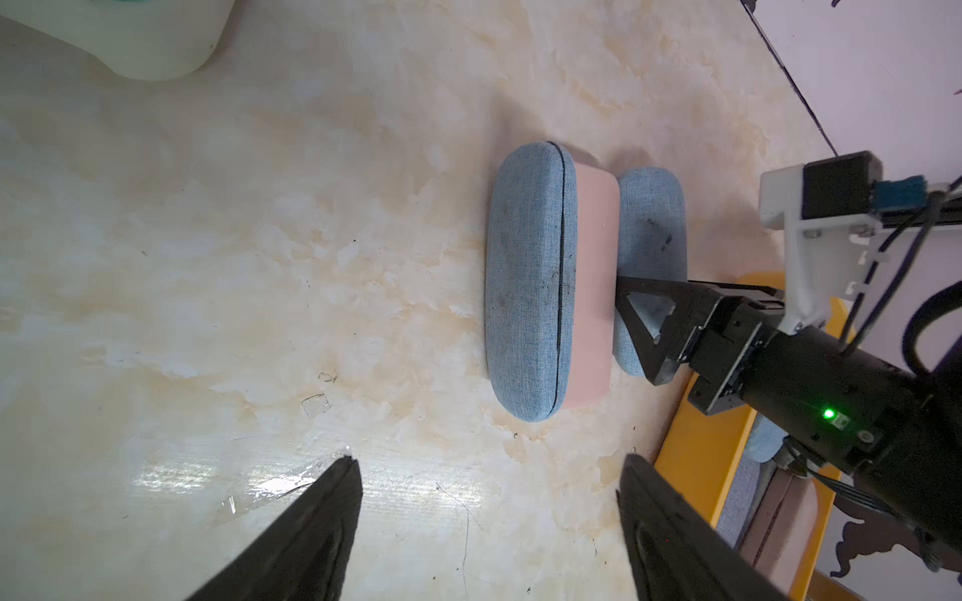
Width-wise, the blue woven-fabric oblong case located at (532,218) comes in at 6 centimeters.
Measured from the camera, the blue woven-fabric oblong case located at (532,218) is 19 centimeters away.
